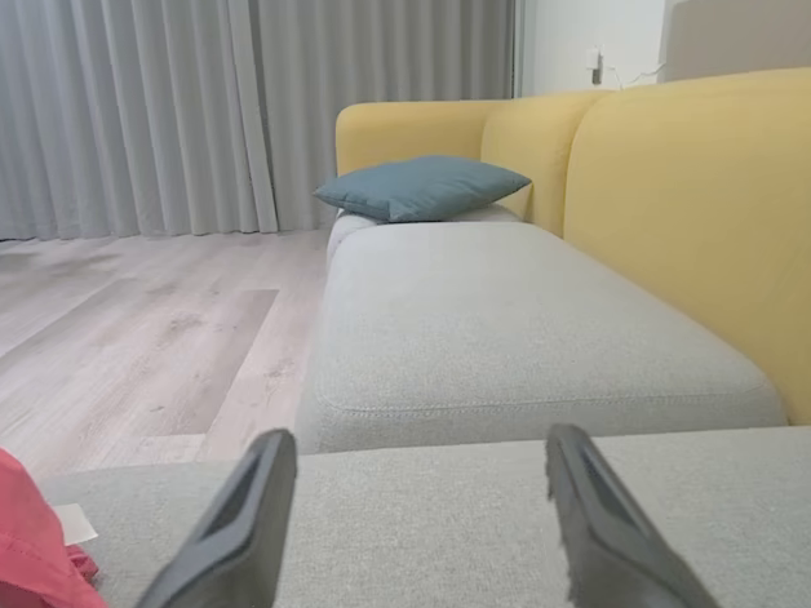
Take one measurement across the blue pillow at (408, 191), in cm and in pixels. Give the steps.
True size ≈ 57.9 cm
Edges: (327, 203), (522, 175)
Apparent size = sqrt((522 - 327)^2 + (203 - 175)^2) = 197 px
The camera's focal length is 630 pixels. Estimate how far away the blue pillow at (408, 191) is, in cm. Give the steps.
Depth = focal length * true size / apparent size = 630 * 57.9 / 197 = 185.2 cm
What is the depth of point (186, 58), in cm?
333.8
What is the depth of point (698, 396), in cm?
69.1
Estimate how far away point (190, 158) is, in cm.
352.3
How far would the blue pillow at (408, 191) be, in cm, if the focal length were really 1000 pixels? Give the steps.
Depth = focal length * true size / apparent size = 1000 * 57.9 / 197 = 293.9 cm
